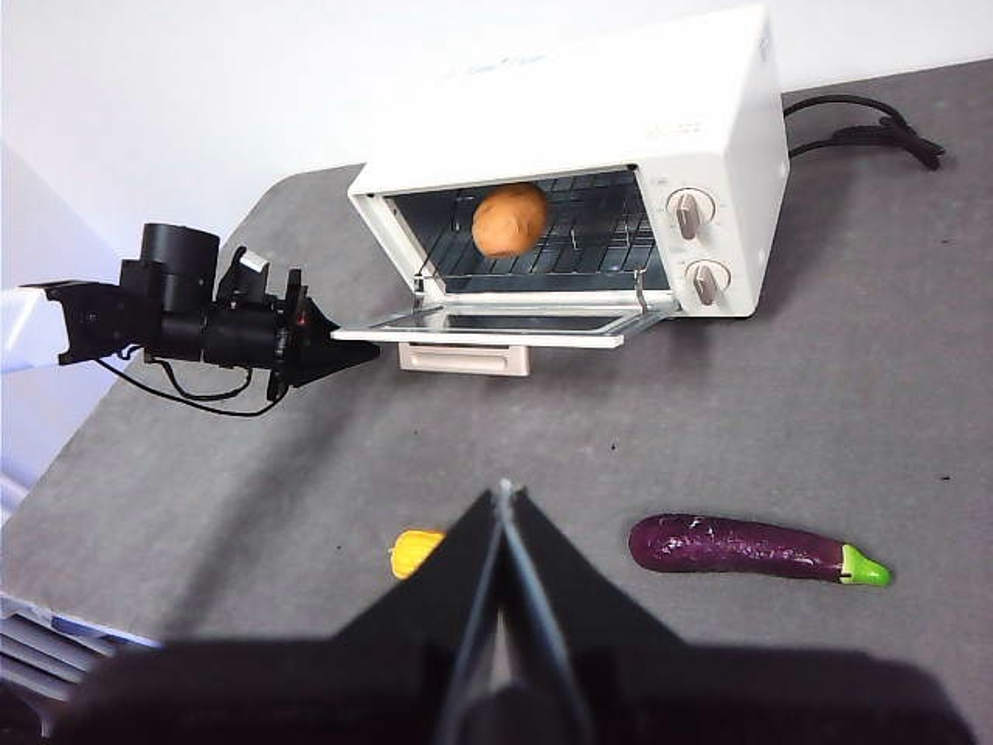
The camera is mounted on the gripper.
What's the distance to the eggplant at x=663, y=542 from the camera position?
502mm.
The eggplant at x=663, y=542 width?
33mm.
